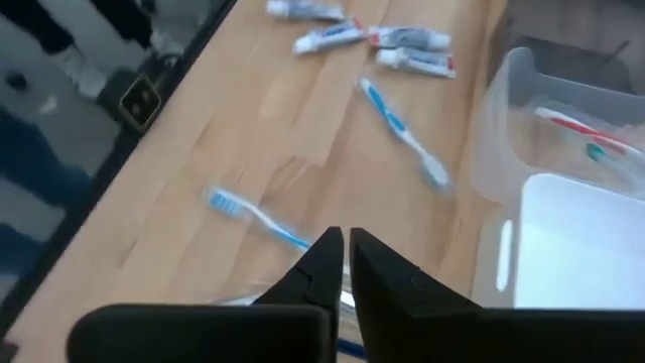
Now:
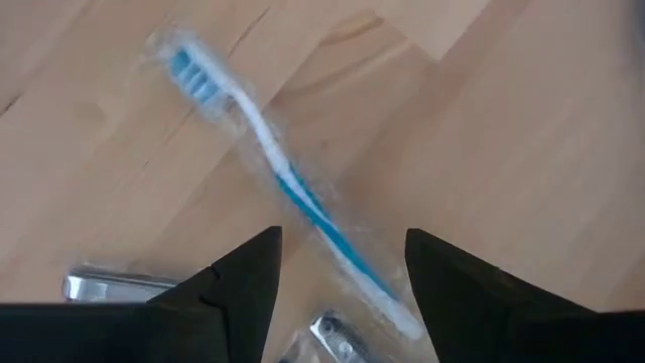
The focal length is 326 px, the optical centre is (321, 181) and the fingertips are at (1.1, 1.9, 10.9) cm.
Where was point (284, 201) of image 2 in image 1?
[280, 239]
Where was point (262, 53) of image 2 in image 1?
[251, 184]
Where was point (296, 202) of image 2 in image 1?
[287, 238]
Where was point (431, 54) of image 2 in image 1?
[319, 164]
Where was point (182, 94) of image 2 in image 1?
[221, 212]
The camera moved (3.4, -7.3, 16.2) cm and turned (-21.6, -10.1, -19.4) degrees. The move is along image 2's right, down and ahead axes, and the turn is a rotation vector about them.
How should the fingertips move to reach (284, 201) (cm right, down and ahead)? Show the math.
In image 1: (280, 239)
Lens distortion: small
Corrected for the turn = (280, 239) rotated by (21.6, 10.1, 19.4) degrees = (341, 109)
Shift in y = 109 - 201 = -92 px
Pixels from centre = 109 - 181 = -72 px
Depth = (focal length · move down - pixels from centre · move ahead) / shift = (326 · (-7.3) - (-72) · 16.2) / (-92) = (-2379.8 - (-1166.4)) / (-92) = -1213.4 / (-92) = 13.2 cm
Right of the camera = (x - centre x) · depth / focal length = (284 - 321) · 13.2 / 326 = -1.5 cm
Down from the camera = (y - centre y) · depth / focal length = (201 - 181) · 13.2 / 326 = 0.8 cm
Offset = (right, down, depth) - fingertips = (-1.5, 0.8, 13.2) - (1.1, 1.9, 10.9) = (-2.6, -1.1, 2.3) cm
Between the fingers? no
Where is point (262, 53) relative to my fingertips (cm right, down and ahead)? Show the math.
In image 1: (251, 184)
Lens distortion: small
Corrected for the turn = (251, 184) rotated by (21.6, 10.1, 19.4) degrees = (331, 43)
Shift in x = 331 - 262 = 69 px
Pixels from centre = 331 - 321 = 10 px
Depth = (focal length · move right - pixels from centre · move ahead) / shift = (326 · 3.4 - 10 · 16.2) / 69 = (1108.4 - 162) / 69 = 946.4 / 69 = 13.7 cm
Right of the camera = (x - centre x) · depth / focal length = (262 - 321) · 13.7 / 326 = -2.5 cm
Down from the camera = (y - centre y) · depth / focal length = (53 - 181) · 13.7 / 326 = -5.4 cm
Offset = (right, down, depth) - fingertips = (-2.5, -5.4, 13.7) - (1.1, 1.9, 10.9) = (-3.6, -7.3, 2.8) cm
Between the fingers? no
